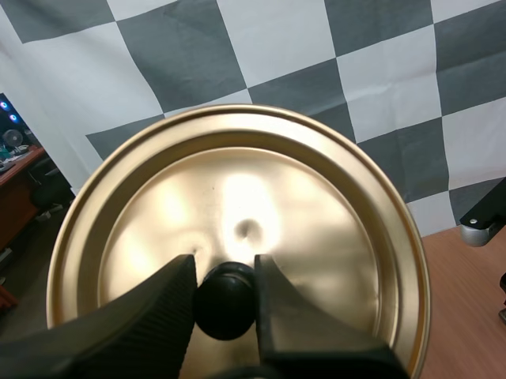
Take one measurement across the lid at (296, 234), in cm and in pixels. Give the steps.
Physical span ≈ 16.5 cm
Edge pixels: (72, 204), (422, 252)
Apparent span = √((422 - 72)² + (252 - 204)²) = 353 px
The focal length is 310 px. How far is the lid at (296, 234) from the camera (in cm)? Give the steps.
Depth = focal length × physical span / apparent span = 310 × 16.5 / 353 = 14.5 cm
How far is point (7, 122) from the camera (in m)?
3.07
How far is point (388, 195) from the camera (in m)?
0.14
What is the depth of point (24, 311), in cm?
207.6
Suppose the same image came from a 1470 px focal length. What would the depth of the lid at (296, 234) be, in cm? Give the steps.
Depth = focal length × physical span / apparent span = 1470 × 16.5 / 353 = 68.7 cm
